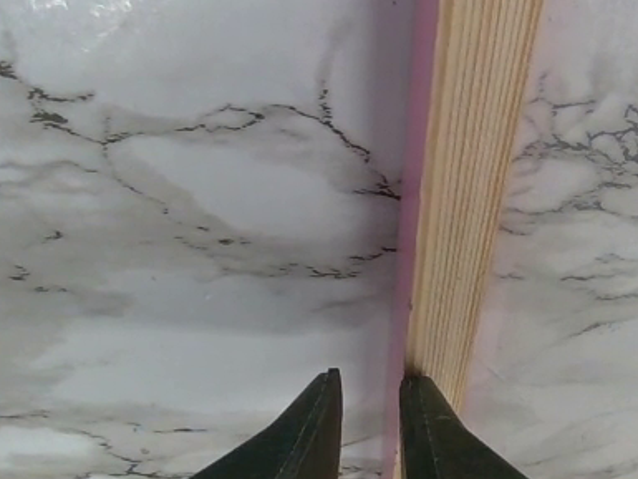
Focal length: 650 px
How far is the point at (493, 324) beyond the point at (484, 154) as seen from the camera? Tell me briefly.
1.9in behind.

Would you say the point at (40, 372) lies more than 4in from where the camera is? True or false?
True.

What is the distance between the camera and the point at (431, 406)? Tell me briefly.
Its depth is about 4.4in.

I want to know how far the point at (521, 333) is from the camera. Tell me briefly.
6.5in or so.

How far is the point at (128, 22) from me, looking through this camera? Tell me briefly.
It's about 4.4in away.

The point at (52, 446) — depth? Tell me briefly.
Roughly 7.3in.

